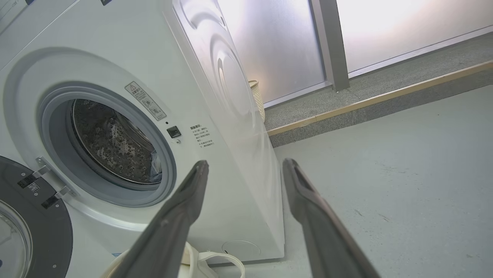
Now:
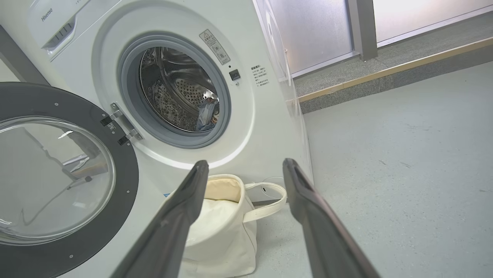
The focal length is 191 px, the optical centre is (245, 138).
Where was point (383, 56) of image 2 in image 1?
[355, 87]
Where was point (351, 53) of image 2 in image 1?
[324, 83]
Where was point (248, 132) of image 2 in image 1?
hidden
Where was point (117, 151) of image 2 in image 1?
[37, 217]
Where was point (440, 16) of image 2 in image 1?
[409, 47]
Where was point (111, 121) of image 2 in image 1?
[34, 180]
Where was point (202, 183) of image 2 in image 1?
on the gripper
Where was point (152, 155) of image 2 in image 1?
[92, 214]
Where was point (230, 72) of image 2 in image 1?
[168, 129]
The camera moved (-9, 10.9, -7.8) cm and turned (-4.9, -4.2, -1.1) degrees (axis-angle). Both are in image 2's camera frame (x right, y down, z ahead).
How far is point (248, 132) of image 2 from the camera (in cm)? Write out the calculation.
Match in image 1: hidden, so can't triangulate
Depth by eye ~ 55.9 cm
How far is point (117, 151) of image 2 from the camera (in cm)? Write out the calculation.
Match in image 1: (37, 217)
Lens distortion: too large to triangulate
Depth by eye ~ 58.3 cm
